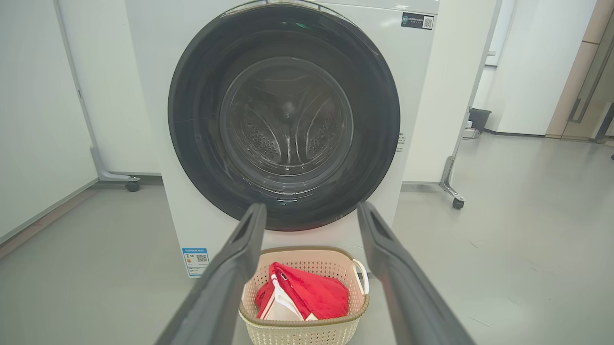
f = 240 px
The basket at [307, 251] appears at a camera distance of 61.9 centimeters.
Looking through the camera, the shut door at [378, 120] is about 49.4 centimeters away.
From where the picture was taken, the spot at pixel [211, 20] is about 41.7 centimeters away.
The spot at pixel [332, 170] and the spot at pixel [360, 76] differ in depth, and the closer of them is the spot at pixel [360, 76].
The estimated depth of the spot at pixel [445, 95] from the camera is 106.4 centimeters.
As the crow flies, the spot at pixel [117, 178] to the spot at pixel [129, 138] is 19.5 centimeters.
